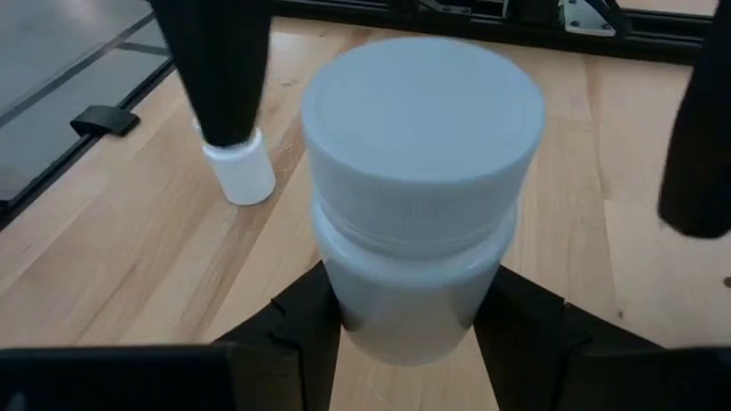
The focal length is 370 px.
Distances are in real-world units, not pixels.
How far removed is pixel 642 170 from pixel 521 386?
29.4cm

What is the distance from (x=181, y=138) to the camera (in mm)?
326

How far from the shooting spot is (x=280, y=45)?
1.383 ft

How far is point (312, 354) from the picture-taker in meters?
0.07

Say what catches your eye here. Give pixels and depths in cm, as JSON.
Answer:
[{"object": "white pill bottle", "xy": [417, 171], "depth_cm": 4.8}]

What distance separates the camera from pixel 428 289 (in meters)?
0.06

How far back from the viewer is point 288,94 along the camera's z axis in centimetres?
36.2

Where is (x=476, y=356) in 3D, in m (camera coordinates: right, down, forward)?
(0.061, 0.084, 0.208)

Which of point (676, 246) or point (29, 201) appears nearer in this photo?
point (676, 246)

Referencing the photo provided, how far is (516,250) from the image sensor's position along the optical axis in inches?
9.82

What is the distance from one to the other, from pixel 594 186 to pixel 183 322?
303 mm

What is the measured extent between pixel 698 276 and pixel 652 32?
10.97 inches

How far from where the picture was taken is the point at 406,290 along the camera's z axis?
64 millimetres

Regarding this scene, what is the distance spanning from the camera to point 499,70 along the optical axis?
59 millimetres

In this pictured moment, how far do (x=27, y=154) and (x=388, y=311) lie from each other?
1.289 ft

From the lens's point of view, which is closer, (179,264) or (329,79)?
(329,79)

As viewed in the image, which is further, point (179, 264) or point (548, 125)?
point (548, 125)

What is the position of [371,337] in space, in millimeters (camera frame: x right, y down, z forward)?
(1, 30, 87)
